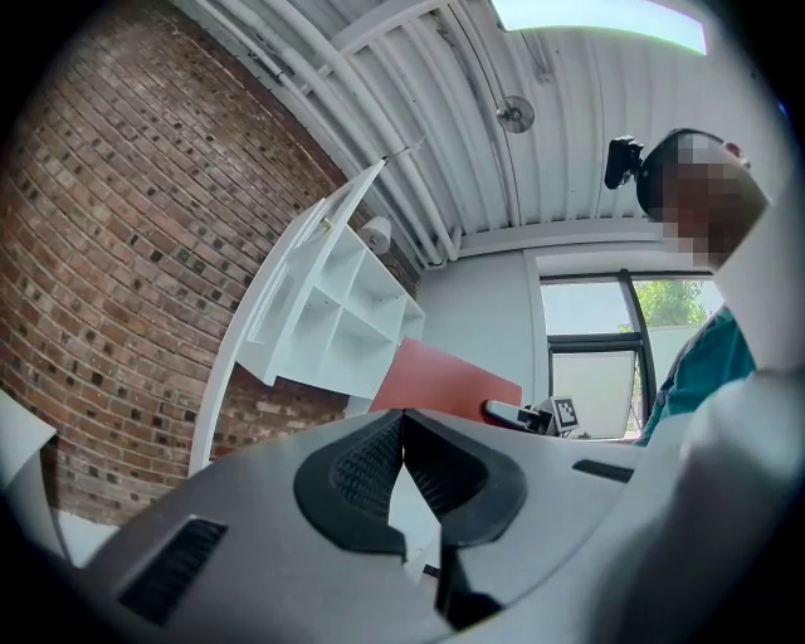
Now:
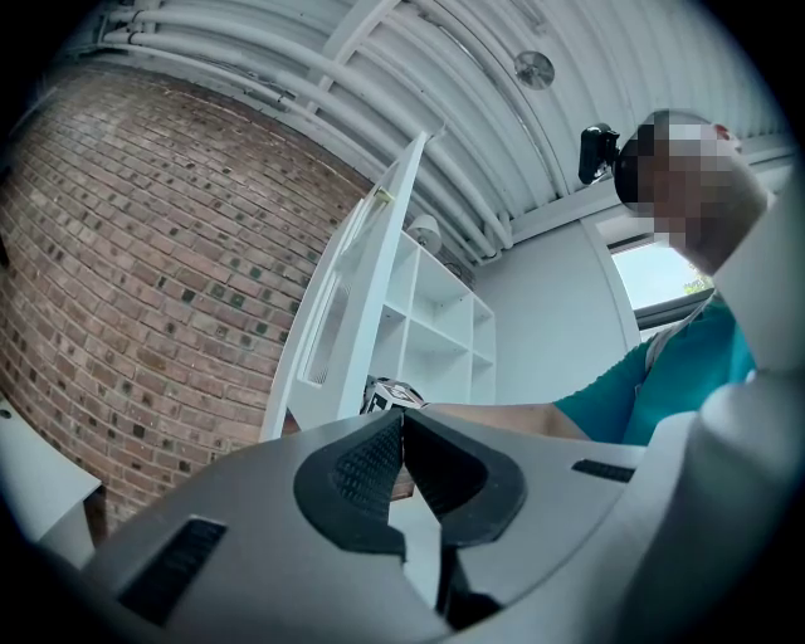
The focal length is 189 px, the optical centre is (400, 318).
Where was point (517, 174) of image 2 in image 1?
[478, 197]
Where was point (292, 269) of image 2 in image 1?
[250, 246]
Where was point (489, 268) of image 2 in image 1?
[432, 274]
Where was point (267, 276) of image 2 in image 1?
[227, 248]
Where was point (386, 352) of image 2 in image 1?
[320, 332]
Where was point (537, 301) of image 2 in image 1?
[467, 311]
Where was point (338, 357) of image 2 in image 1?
[278, 327]
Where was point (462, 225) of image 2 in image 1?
[415, 232]
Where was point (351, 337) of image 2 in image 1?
[286, 317]
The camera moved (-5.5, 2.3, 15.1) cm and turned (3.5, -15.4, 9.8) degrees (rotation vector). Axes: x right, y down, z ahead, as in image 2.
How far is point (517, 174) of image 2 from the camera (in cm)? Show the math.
In image 1: (478, 197)
Lens distortion: too large to triangulate
Depth by eye ≈ 109.4 cm
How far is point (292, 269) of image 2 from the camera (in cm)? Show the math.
In image 1: (250, 246)
Lens distortion: too large to triangulate
Depth by eye ≈ 66.1 cm
